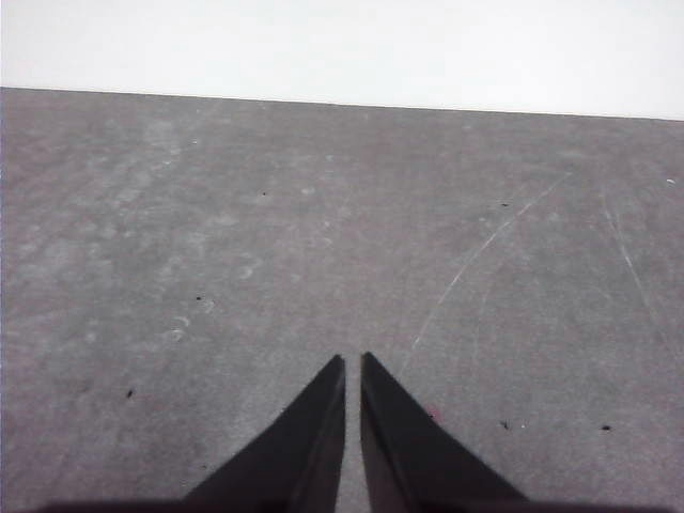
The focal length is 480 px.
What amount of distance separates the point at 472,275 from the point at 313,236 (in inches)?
5.11

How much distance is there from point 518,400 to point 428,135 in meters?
0.407

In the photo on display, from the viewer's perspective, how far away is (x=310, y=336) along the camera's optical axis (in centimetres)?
29.8

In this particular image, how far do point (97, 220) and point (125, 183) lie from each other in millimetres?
71

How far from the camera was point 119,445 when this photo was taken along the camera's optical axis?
23.1cm

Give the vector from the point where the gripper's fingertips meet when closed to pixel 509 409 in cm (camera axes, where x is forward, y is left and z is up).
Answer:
(13.6, -8.4, -5.3)

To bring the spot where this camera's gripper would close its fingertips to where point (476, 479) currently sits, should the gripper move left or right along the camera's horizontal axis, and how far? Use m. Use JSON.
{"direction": "right", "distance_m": 0.017}

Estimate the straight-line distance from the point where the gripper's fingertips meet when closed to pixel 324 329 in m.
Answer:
0.182

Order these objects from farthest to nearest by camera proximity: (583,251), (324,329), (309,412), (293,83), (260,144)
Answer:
1. (293,83)
2. (260,144)
3. (583,251)
4. (324,329)
5. (309,412)

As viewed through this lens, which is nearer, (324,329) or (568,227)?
(324,329)

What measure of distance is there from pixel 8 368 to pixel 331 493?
0.817ft

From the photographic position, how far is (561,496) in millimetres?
220

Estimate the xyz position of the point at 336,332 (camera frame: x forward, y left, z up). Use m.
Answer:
(0.302, 0.009, -0.049)

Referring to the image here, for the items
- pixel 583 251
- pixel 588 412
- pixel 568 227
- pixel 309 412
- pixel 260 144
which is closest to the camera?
pixel 309 412

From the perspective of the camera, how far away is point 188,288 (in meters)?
0.332

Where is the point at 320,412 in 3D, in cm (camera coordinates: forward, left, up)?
(9.1, 0.6, -3.0)

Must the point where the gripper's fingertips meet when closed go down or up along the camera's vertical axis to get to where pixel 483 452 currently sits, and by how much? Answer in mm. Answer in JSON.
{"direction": "down", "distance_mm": 67}

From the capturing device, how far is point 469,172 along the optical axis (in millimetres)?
512

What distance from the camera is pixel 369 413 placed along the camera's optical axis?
9.7 cm

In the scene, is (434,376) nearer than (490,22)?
Yes

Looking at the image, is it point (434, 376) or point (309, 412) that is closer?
point (309, 412)

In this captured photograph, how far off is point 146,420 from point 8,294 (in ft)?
0.506

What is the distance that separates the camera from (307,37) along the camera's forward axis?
0.635 m

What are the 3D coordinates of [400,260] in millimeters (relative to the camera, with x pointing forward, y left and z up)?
(370, -38, -4)

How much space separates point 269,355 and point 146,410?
0.070 meters

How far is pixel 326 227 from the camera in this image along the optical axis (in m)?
0.408

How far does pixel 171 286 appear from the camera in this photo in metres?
0.332
